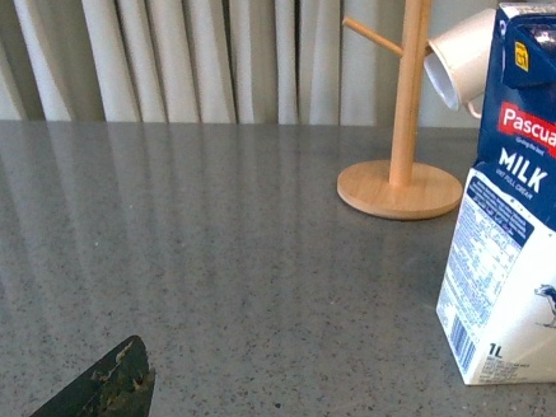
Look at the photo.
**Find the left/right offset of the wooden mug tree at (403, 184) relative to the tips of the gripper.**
Right by 9.1 centimetres.

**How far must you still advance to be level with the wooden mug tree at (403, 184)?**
39.8 centimetres.

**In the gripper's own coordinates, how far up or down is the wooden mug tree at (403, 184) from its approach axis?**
Down by 14.4 centimetres.

